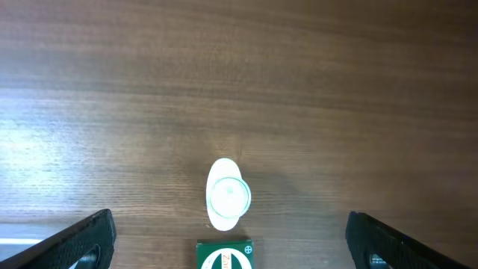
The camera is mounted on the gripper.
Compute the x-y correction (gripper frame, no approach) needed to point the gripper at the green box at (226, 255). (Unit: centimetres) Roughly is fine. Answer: left 1, down 16
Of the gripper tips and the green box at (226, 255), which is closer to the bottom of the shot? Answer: the green box at (226, 255)
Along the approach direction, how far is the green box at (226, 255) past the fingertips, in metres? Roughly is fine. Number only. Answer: 0.11
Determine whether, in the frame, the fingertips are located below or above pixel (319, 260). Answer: above
